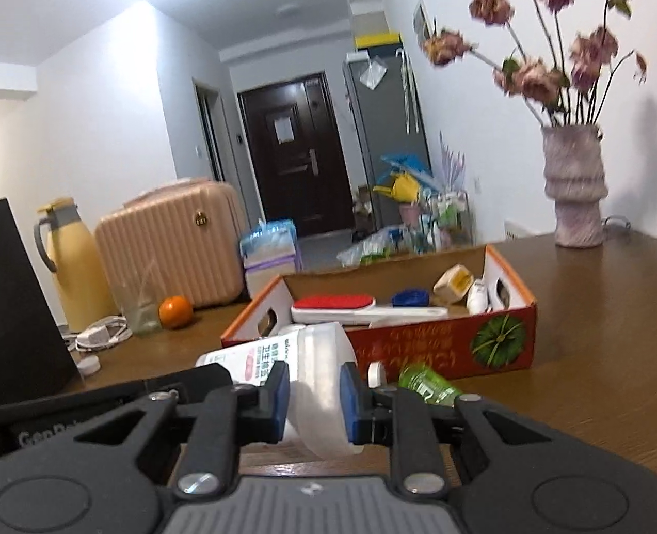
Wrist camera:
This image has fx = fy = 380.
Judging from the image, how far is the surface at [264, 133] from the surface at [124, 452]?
512.7 centimeters.

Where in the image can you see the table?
[622, 347]

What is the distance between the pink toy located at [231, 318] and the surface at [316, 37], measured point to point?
I can't see the pink toy here.

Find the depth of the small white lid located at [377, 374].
34.4 centimeters.

